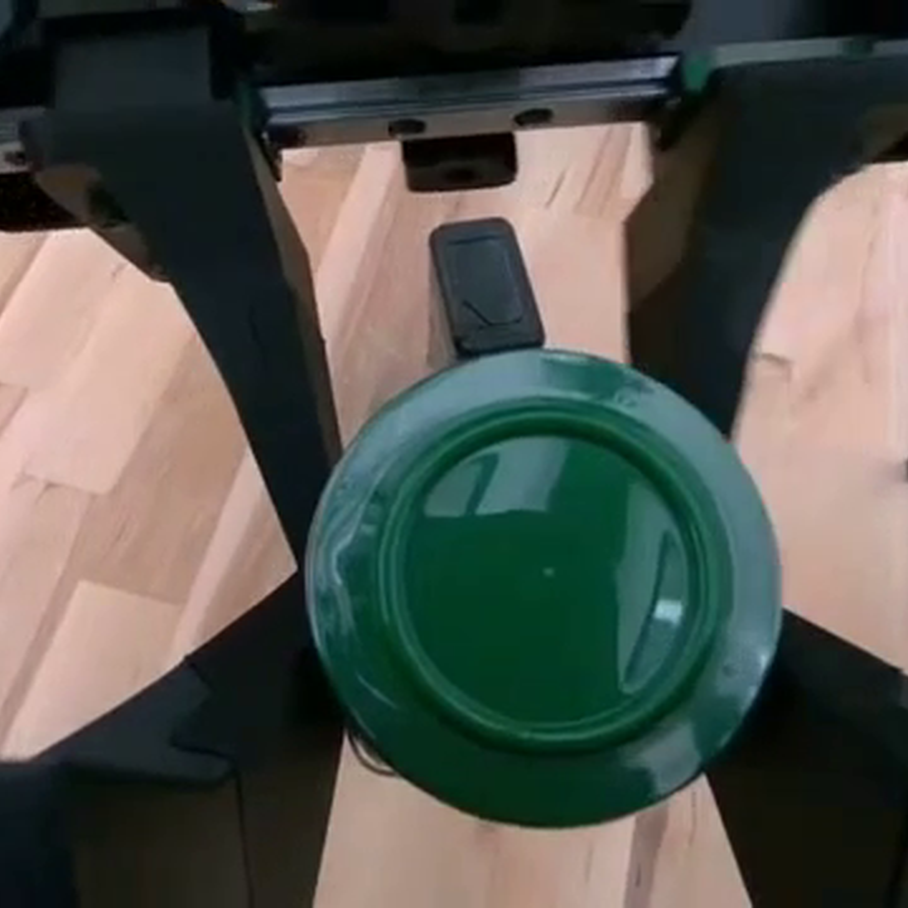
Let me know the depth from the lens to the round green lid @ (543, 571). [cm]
The depth is 7.6 cm.
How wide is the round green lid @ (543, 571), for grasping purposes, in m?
Roughly 0.044 m.
